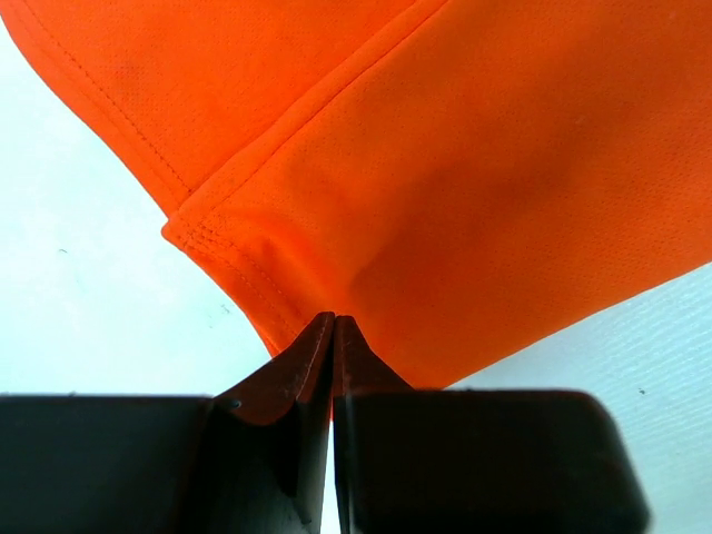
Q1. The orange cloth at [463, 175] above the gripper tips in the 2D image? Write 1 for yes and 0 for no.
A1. 1

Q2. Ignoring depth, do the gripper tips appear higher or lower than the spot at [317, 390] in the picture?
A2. higher

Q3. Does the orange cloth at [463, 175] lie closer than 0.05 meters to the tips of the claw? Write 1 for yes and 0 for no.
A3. 0

